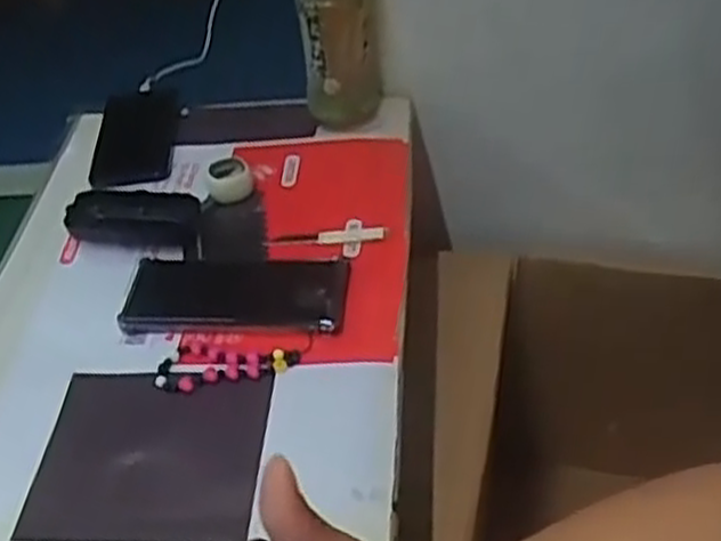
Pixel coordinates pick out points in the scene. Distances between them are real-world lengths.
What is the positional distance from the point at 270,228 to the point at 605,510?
1.294ft

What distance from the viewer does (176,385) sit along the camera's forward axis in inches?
24.11

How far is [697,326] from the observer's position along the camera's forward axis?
35.18 inches

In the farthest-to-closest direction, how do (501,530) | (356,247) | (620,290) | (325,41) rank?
(501,530) → (620,290) → (325,41) → (356,247)

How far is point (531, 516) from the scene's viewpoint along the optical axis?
1068mm

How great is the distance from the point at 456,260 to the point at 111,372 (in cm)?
36.3

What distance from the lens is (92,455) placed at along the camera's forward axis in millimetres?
584

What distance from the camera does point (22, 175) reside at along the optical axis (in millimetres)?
938

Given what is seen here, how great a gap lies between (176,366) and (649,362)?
523 millimetres

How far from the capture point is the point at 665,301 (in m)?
0.871

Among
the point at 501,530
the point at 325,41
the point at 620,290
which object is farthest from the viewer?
the point at 501,530

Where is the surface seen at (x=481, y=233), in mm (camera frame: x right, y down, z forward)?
(158, -47, 1203)

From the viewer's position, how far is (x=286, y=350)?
63.1 centimetres

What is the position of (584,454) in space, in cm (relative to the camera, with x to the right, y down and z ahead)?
(25.1, 20.8, 102.2)

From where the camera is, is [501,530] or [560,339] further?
[501,530]

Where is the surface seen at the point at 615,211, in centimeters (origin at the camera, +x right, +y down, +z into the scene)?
(31.4, -7.1, 115.0)

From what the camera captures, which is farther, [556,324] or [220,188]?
[556,324]

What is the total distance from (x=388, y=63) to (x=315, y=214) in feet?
0.667

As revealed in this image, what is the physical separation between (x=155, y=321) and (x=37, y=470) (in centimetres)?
14.5

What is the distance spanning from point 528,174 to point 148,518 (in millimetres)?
677

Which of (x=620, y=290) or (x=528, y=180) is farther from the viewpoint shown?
(x=528, y=180)

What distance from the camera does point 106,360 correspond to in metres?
0.639

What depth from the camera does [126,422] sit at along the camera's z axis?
1.973 feet
